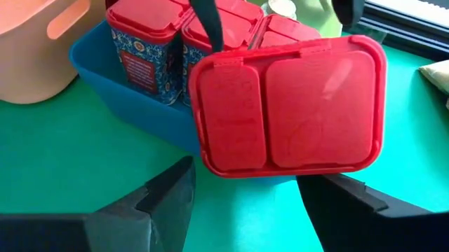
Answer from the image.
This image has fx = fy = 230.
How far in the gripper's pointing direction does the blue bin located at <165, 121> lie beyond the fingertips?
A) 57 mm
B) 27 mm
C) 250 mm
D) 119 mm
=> A
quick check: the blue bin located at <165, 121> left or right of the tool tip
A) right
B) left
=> B
